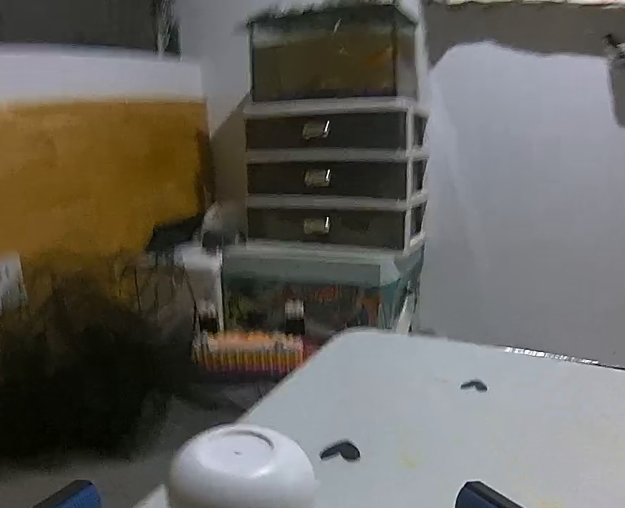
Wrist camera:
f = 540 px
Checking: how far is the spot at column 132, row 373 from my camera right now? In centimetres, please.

That's 72.9 cm.

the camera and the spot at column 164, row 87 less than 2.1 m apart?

Yes.

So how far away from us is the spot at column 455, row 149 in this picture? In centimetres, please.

It's roughly 109.7 cm from the lens.

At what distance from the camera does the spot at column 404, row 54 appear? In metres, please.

0.991 m or so.

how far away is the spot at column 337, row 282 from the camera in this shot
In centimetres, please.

The depth is 93.9 cm.

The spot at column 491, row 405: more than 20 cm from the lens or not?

Yes.

